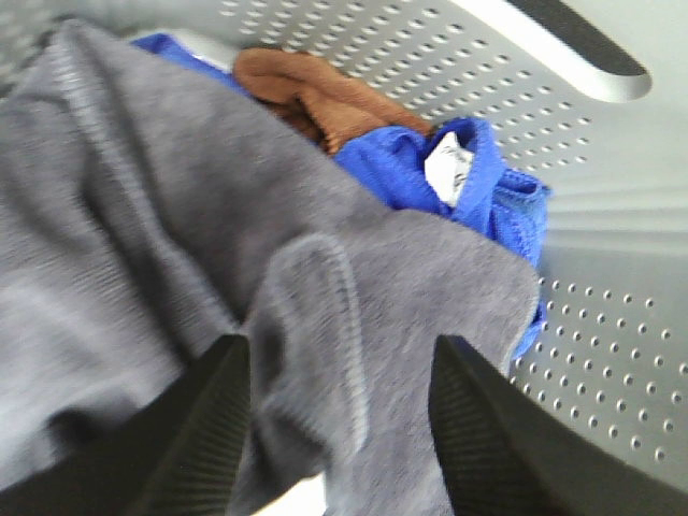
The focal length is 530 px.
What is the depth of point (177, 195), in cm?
17.5
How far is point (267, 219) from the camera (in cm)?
18.5
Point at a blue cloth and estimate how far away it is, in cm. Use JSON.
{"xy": [502, 201], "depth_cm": 26.8}
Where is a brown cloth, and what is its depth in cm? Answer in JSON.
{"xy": [330, 106], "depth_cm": 24.7}
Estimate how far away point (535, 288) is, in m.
0.24
